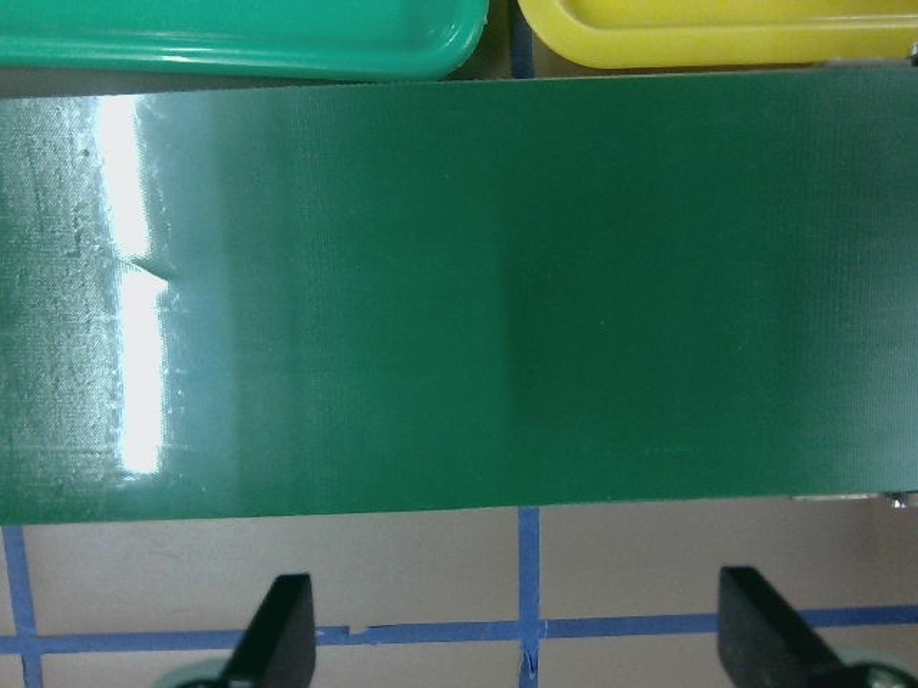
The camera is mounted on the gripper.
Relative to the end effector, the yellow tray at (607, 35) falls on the right.
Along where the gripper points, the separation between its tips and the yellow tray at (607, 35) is 11.7cm.
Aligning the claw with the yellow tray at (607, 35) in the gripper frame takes 4.4cm to the right and 16.6cm up.
